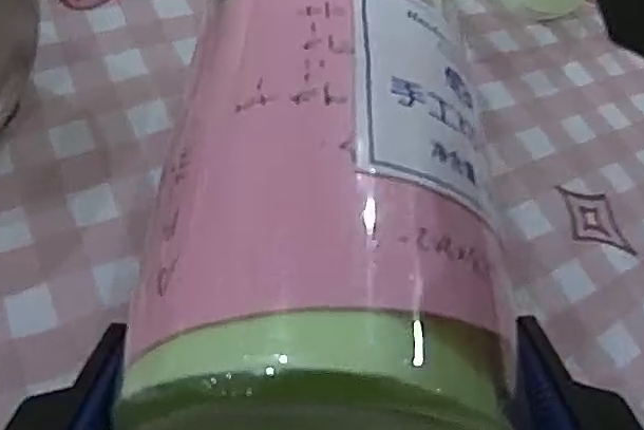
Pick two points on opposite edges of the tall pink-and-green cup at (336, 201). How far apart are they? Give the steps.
Actual span ≈ 5.4 cm
Endpoints: (157, 211), (488, 194)
Span in pixels = √((488 − 157)² + (211 − 194)²) = 331 px
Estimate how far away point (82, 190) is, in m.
0.165
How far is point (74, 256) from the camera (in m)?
0.153
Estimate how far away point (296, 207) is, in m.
0.091
